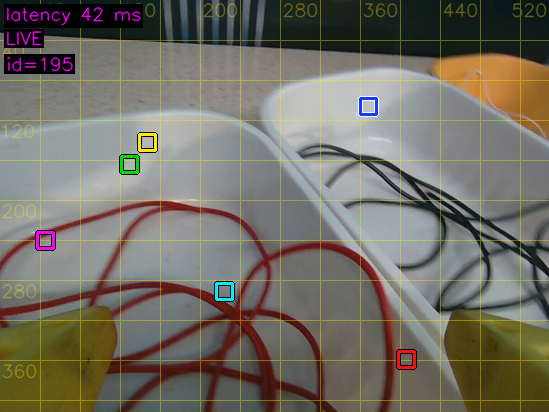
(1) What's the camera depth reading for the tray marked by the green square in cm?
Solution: Around 19.2 cm
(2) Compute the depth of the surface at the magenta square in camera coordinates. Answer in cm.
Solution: Around 18.2 cm
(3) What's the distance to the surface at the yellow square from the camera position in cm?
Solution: Around 18.9 cm
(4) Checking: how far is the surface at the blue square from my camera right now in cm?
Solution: Around 27.4 cm
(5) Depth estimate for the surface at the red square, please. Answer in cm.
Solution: Around 11.6 cm
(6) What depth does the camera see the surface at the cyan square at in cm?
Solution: Around 18.1 cm
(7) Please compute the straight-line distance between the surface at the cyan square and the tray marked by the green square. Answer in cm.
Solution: Around 9.1 cm
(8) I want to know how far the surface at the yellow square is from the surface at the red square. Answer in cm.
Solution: Around 16.5 cm
